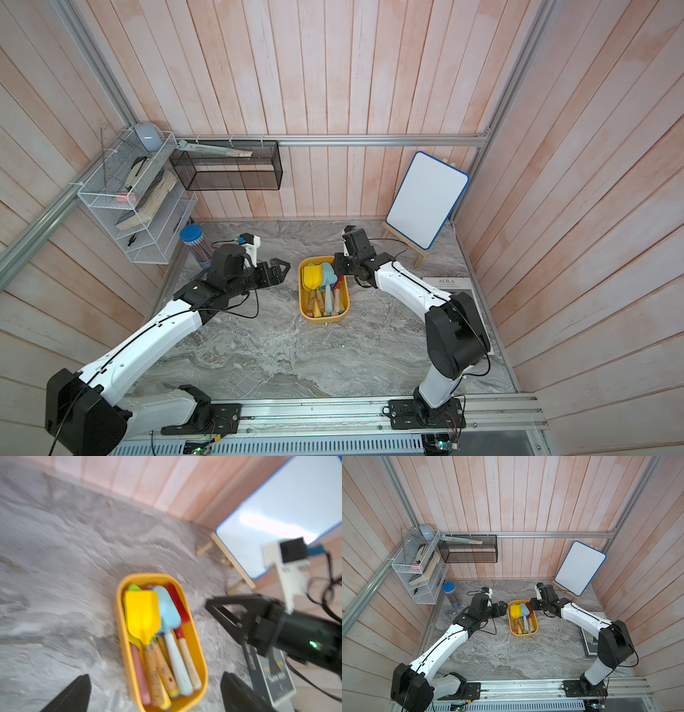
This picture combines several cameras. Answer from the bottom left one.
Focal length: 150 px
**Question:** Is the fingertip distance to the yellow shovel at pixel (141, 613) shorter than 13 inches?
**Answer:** Yep.

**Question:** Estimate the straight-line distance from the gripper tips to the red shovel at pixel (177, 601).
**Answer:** 249 millimeters in a straight line.

